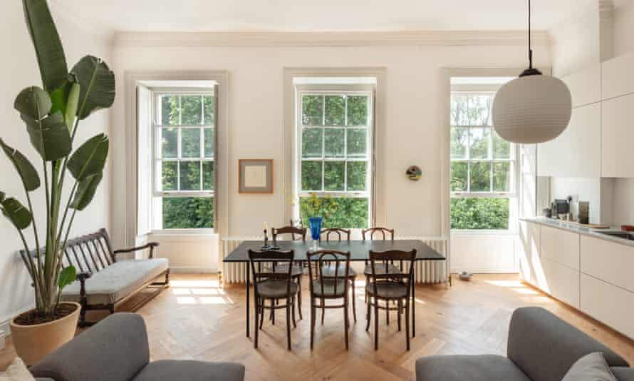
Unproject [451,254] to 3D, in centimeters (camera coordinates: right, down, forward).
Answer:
(217, 103, 511)

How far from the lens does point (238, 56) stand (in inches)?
181

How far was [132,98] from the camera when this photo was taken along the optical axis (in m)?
4.61

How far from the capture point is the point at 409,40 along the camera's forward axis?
14.8ft

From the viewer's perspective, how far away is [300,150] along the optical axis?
195 inches

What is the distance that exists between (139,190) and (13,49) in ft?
6.98

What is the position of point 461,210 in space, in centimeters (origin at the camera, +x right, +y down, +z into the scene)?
(240, 33, 525)

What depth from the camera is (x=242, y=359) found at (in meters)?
2.69

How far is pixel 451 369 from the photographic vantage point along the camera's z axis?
1719mm

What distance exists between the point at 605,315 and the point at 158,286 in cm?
527

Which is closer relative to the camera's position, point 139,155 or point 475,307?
point 475,307

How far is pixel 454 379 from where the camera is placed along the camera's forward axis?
1.63 meters

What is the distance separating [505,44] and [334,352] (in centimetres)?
467

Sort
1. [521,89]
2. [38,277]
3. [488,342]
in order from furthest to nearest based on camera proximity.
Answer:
1. [488,342]
2. [38,277]
3. [521,89]

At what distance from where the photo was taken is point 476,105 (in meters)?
5.15

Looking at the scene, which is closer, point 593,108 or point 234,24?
point 593,108

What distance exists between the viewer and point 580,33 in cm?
401

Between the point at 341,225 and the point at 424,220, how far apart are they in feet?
4.09

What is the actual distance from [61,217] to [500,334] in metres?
5.01

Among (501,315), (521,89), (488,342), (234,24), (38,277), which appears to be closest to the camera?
(521,89)

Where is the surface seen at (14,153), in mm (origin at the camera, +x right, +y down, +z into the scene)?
(-2154, -261, 2248)

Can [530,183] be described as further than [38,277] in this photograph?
Yes

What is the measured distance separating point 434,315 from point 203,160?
12.9ft
